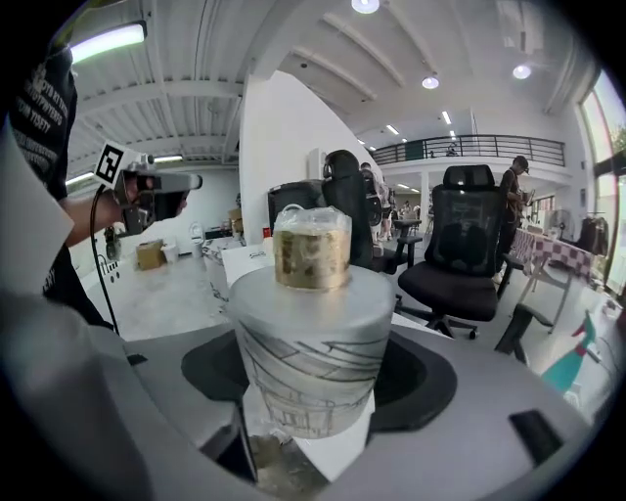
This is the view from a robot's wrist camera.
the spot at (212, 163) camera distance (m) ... 3.63
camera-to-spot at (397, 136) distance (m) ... 6.17
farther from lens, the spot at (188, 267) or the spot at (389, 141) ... spot at (389, 141)
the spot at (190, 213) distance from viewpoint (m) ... 3.75
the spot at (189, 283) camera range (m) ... 2.21
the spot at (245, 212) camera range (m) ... 1.41
